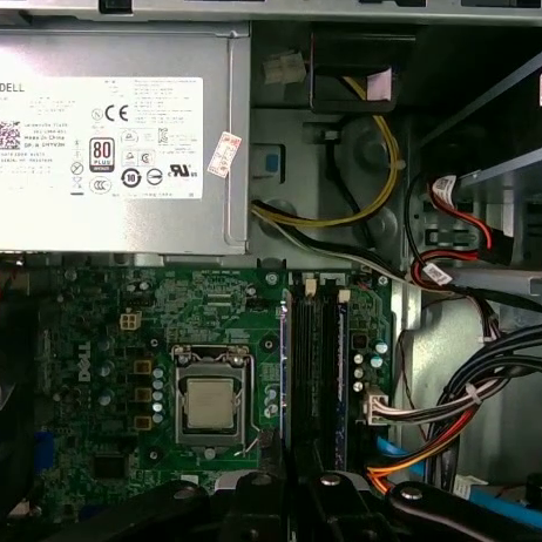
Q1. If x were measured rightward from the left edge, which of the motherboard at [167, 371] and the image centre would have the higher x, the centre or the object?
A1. the centre

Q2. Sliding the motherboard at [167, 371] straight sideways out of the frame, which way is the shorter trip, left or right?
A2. left

